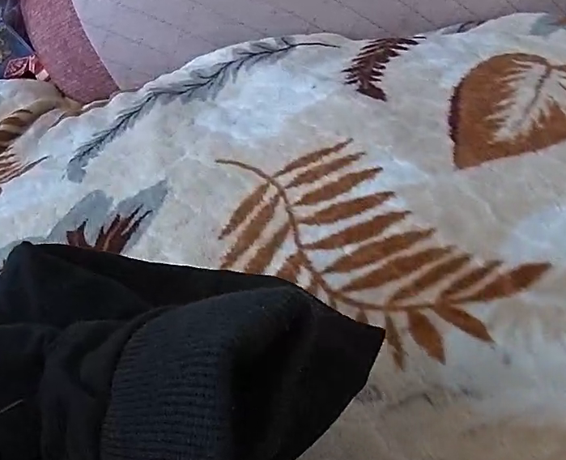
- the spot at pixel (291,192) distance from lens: 27.8 centimetres.
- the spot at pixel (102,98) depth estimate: 51.3 centimetres.
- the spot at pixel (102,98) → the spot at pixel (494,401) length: 48.6 centimetres.
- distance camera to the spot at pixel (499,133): 27.4 centimetres.
